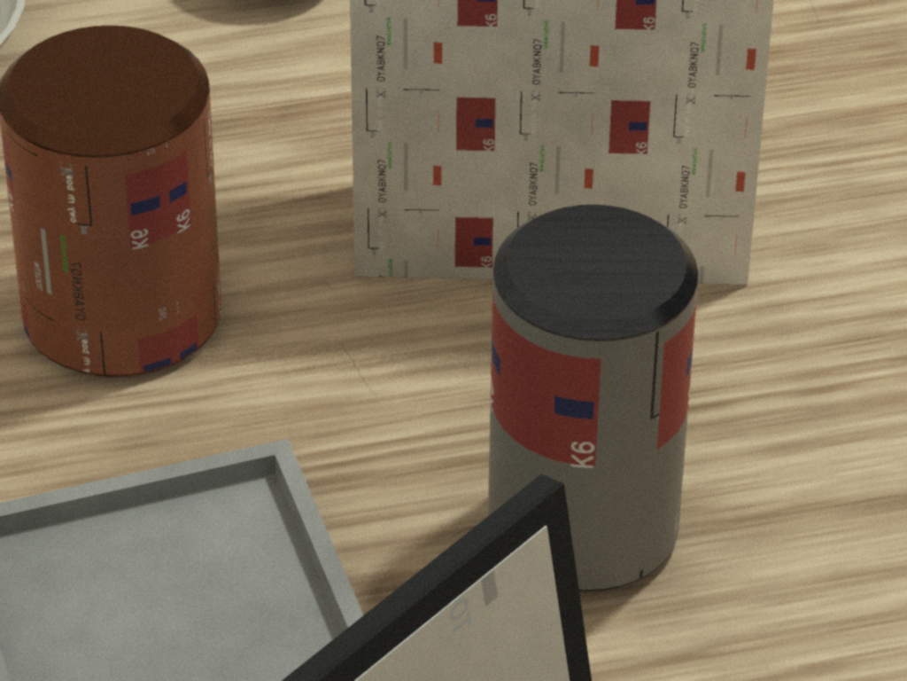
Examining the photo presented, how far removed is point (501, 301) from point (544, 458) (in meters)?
0.058

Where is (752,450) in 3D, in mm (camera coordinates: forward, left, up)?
(1120, -107, -39)

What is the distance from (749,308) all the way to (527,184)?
9.7 cm

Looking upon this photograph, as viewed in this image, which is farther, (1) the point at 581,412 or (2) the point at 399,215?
(2) the point at 399,215

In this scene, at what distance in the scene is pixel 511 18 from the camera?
110.8 centimetres

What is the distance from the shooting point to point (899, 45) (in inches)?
51.28

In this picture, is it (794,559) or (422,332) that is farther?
(422,332)

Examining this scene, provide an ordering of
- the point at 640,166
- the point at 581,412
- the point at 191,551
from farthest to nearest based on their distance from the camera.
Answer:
1. the point at 640,166
2. the point at 191,551
3. the point at 581,412

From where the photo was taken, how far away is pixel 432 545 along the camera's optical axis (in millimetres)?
1083

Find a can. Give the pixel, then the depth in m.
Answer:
(595, 380), 0.998 m

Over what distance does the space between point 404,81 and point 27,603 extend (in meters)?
0.231

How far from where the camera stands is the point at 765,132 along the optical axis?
1258 millimetres

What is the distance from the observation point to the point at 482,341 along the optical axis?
1163mm

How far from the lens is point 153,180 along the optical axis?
3.566ft

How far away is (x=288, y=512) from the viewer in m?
1.091

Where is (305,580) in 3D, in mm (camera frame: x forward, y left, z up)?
(1066, 50, -81)

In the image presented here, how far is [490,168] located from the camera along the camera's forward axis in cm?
115.3

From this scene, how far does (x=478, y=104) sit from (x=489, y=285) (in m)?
0.084
